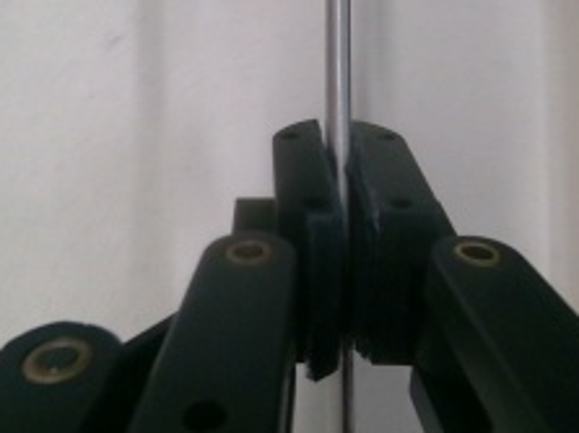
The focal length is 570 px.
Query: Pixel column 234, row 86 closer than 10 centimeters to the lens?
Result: no
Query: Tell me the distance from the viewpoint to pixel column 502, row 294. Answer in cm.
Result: Roughly 7.1 centimeters.
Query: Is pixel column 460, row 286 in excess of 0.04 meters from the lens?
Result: yes
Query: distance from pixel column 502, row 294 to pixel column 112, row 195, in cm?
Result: The distance is about 10.7 centimeters.
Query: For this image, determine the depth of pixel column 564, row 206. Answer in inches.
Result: I'd say 6.2 inches.
